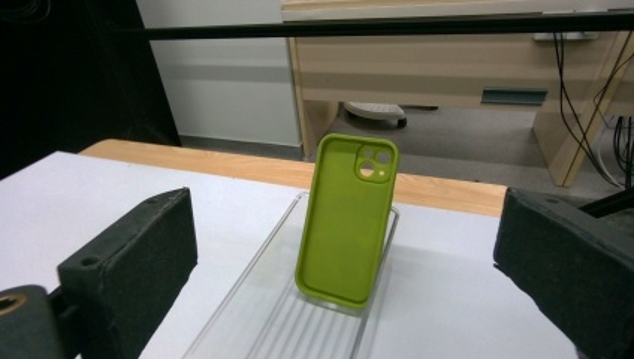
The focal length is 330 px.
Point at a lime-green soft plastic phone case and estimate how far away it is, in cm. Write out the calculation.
Location: (358, 160)
Endpoints: (331, 302), (361, 138)
Apparent span = √((361 - 331)² + (302 - 138)²) = 167 px
Real span ≈ 15.3 cm
Distance from the camera = focal length · real span / apparent span = 330 · 15.3 / 167 = 30.2 cm
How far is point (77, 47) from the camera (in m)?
1.299
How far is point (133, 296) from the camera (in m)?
0.066
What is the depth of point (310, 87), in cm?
152.2
